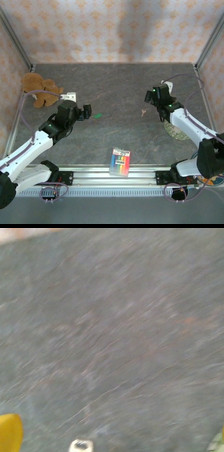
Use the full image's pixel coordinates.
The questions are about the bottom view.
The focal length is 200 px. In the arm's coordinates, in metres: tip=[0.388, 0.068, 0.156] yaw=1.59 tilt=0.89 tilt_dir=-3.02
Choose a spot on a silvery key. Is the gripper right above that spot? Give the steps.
Silvery key: at (80, 451)
Where the gripper would land: (138, 434)
Offset right in the image ≈ -0.064 m
Offset up in the image ≈ -0.018 m
Image right, in the arm's axes = (cos(yaw), sin(yaw)) = (cos(1.59), sin(1.59)) = (-0.019, 1.000)
Image up, in the arm's axes = (-sin(yaw), cos(yaw)) = (-1.000, -0.019)
Move = offset right · image right + offset up · image up = -0.064 · (-0.019, 1.000) + (-0.018) · (-1.000, -0.019) = (0.019, -0.064) m
New position = tip + move = (0.388, 0.068) + (0.019, -0.064) = (0.407, 0.004) m
Length of the move = √(0.019² + (-0.064)²) = 0.067 m
Lined up (within 0.02 m)? 0.067 ≥ 0.02, so no
